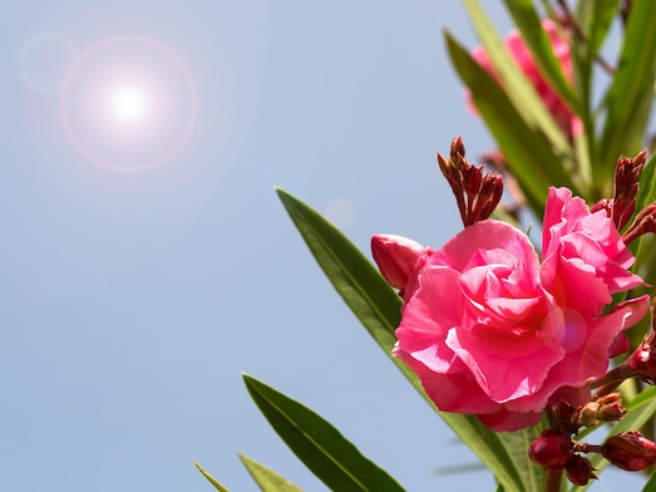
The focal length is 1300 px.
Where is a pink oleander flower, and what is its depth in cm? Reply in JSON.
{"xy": [518, 314], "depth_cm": 28.5}
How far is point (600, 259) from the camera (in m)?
0.28
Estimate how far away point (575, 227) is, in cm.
28.6
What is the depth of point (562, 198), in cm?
29.3
